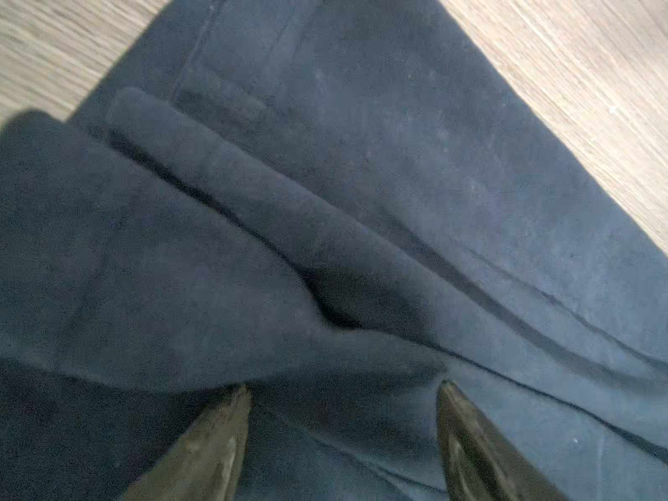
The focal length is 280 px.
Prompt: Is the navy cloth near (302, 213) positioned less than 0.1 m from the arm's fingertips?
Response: yes

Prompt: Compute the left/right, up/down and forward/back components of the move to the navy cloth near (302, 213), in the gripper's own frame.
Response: left by 0.010 m / up by 0.053 m / forward by 0.028 m

